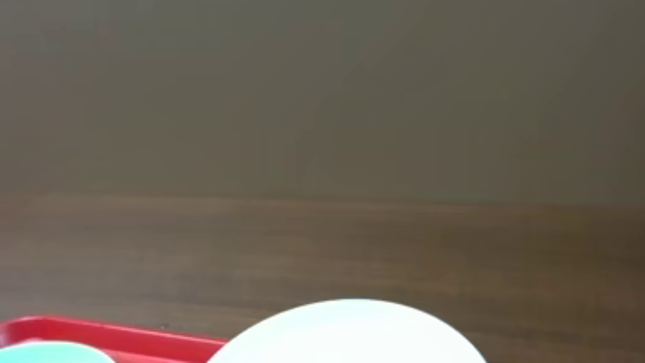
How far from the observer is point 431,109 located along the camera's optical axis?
596 mm

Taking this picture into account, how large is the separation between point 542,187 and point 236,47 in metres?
0.367

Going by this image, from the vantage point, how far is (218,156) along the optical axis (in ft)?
2.291

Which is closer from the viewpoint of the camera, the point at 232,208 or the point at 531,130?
the point at 531,130

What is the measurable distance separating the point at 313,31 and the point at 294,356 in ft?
1.186

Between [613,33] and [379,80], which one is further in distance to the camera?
[379,80]

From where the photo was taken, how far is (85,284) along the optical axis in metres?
0.544

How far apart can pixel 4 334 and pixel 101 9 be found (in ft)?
1.284

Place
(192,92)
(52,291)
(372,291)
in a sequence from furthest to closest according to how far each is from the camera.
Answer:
(192,92)
(52,291)
(372,291)

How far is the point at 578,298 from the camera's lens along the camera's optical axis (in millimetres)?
432

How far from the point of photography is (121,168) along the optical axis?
0.752 metres

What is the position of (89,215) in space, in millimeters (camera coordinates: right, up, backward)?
(-295, -43, -716)

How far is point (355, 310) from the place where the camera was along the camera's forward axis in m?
0.383

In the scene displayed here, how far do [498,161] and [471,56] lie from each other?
0.115m

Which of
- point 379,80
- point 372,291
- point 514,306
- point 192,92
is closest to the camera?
point 514,306

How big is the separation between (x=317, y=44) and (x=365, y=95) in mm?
75

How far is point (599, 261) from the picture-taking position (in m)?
0.478

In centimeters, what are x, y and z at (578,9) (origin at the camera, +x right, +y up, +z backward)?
(23.6, 15.8, -51.9)

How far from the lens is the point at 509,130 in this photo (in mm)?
578

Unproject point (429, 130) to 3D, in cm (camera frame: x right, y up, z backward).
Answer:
(11.6, 5.4, -60.4)

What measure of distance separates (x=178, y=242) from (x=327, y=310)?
0.275 meters

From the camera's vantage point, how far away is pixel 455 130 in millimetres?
596
